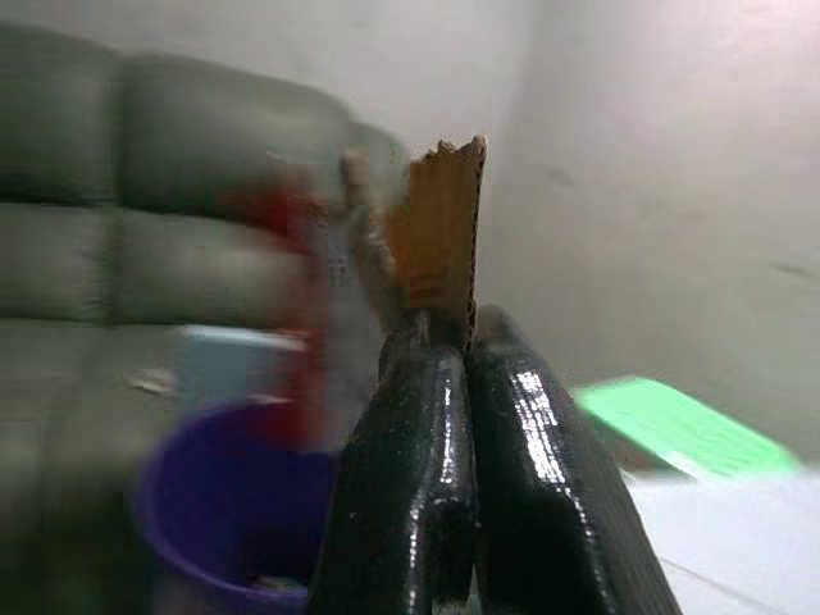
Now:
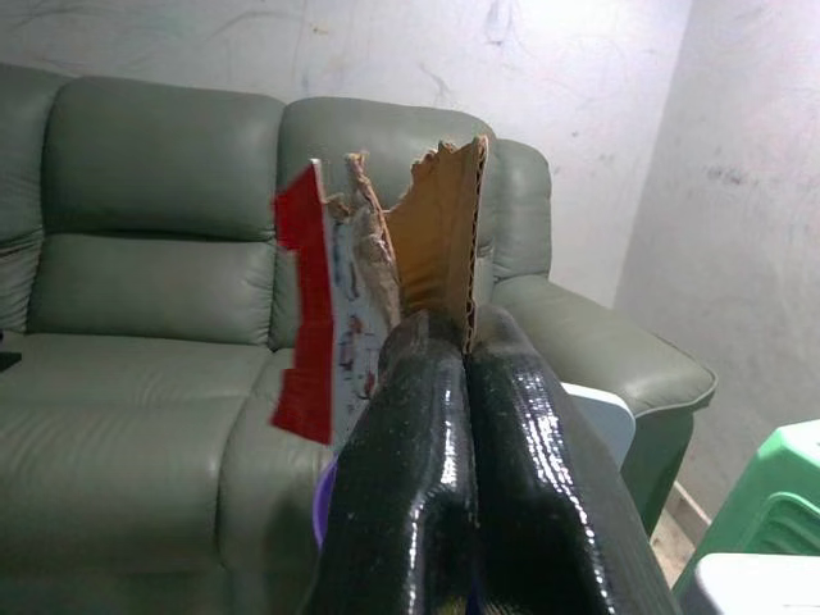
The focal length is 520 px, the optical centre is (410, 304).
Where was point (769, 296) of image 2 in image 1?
[588, 282]
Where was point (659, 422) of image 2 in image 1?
hidden
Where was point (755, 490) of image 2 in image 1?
hidden
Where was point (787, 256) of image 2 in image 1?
[602, 248]
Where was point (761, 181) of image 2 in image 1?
[586, 180]
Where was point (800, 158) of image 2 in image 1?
[614, 163]
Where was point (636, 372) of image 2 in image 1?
hidden
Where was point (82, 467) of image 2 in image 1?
out of view
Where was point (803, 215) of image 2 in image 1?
[615, 213]
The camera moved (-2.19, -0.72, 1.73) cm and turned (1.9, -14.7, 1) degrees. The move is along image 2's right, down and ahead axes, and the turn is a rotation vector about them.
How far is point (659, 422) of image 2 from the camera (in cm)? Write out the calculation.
Same point in image 1: hidden, so can't triangulate
Depth ≈ 83.2 cm
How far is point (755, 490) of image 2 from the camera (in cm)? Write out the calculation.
Same point in image 1: hidden, so can't triangulate
Depth ≈ 69.5 cm
